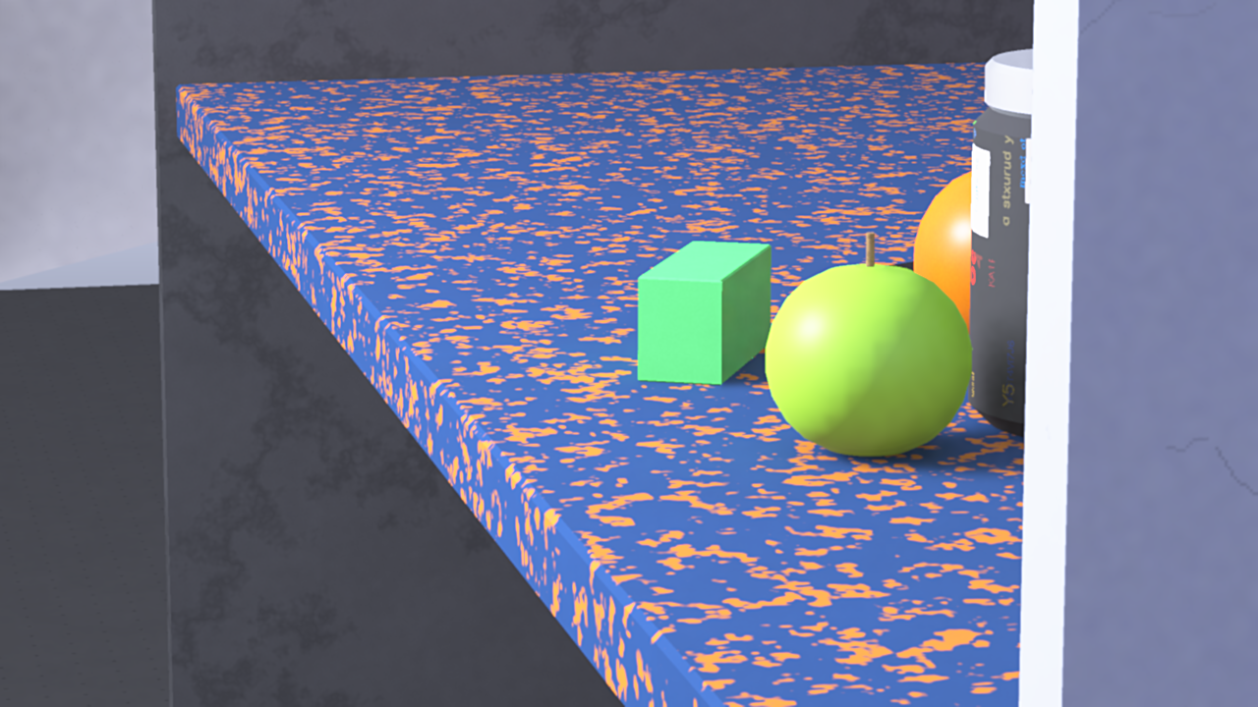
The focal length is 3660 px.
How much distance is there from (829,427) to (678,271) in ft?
0.478

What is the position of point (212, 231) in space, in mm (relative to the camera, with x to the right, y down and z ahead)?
(-228, -67, 1999)

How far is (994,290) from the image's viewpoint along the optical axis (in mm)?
1113

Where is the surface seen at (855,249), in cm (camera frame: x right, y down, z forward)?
(9.0, -4.1, 145.5)

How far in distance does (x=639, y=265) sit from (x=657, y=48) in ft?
2.071

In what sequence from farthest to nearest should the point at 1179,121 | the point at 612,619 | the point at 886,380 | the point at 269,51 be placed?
the point at 269,51 > the point at 886,380 > the point at 612,619 > the point at 1179,121

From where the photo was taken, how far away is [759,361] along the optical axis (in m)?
1.234

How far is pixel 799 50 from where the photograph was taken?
6.739 feet

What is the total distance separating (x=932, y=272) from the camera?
1228 mm

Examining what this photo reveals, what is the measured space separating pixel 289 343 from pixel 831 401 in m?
0.985

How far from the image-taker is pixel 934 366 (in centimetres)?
106.8

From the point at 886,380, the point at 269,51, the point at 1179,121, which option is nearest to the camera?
the point at 1179,121

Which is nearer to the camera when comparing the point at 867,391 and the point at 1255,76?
the point at 1255,76

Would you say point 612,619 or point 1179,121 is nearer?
point 1179,121

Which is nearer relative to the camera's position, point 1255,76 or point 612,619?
point 1255,76

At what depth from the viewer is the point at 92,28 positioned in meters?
5.791

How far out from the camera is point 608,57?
6.660ft

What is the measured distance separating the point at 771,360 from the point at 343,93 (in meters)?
0.889

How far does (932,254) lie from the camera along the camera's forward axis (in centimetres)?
122.7

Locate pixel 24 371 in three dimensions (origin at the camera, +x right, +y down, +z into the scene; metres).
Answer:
(-0.820, 0.025, 4.958)

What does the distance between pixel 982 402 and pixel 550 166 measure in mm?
581

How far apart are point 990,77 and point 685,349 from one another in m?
0.147

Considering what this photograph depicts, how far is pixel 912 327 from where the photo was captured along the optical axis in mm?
1066
